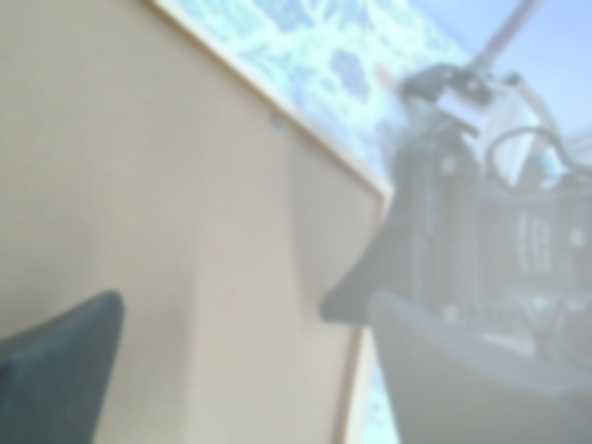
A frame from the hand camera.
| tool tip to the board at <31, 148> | 15.0 cm |
